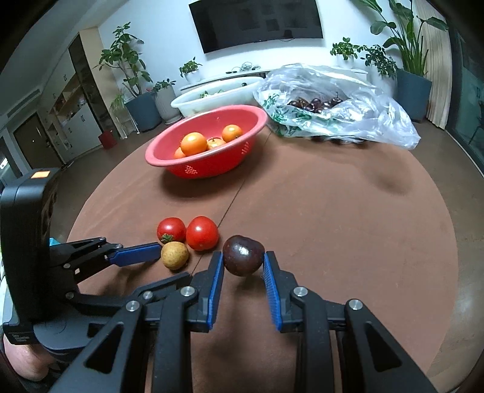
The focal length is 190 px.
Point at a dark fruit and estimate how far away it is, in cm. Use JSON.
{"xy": [242, 253], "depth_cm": 11.4}
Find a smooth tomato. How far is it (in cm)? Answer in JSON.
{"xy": [202, 231], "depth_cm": 16.6}
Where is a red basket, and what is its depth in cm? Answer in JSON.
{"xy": [212, 163], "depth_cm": 22.1}
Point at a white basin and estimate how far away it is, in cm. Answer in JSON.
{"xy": [189, 102], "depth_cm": 32.5}
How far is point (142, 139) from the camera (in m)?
2.081
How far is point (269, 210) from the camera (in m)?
0.200
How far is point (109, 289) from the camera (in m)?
0.164
